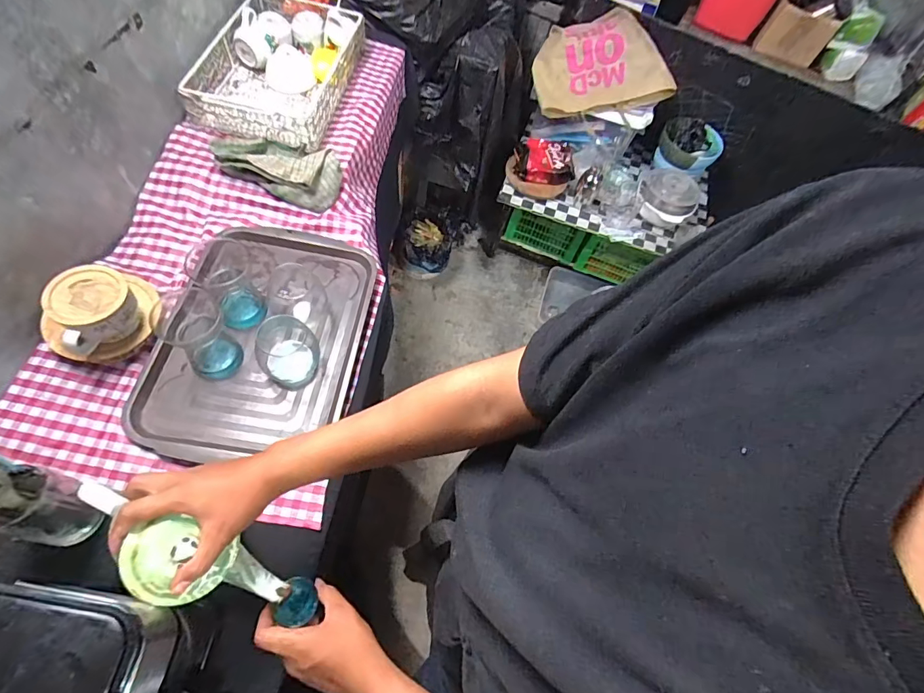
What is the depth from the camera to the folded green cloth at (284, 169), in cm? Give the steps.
Edge pixels: (214, 157), (342, 176)
Physical span across the line of sight ≈ 25.5 cm
Apparent span = √((342 − 214)² + (176 − 157)²) = 129 px
Focal length ≈ 450 px
Depth = focal length × physical span / apparent span = 450 × 25.5 / 129 = 89.0 cm
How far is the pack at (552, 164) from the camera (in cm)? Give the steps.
Edge pixels: (525, 161), (572, 161)
Physical span across the line of sight ≈ 16.3 cm
Apparent span = 572 − 525 = 47 px
Depth = focal length × physical span / apparent span = 450 × 16.3 / 47 = 156.1 cm
